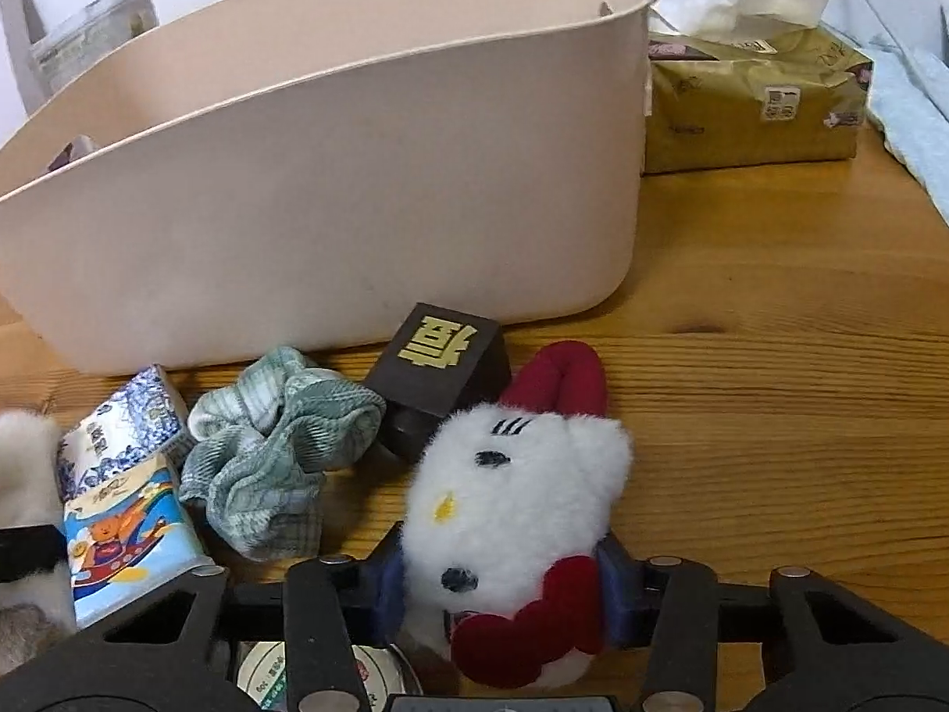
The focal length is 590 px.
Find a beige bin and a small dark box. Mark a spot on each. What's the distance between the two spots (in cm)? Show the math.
Beige bin: pixel (330, 149), depth ≈ 14.0 cm
Small dark box: pixel (442, 364), depth ≈ 17.7 cm
Gap across the image ≈ 6.2 cm
Depth gap = 17.7 − 14.0 = 3.7 cm
Total distance = √(gap across the image² + depth gap²) = √(6.2² + 3.7²) = 7.2 cm
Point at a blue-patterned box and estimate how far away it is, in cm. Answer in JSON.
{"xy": [139, 424], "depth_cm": 19.5}
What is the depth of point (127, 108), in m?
0.274
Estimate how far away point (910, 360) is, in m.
0.191
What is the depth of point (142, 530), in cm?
15.6
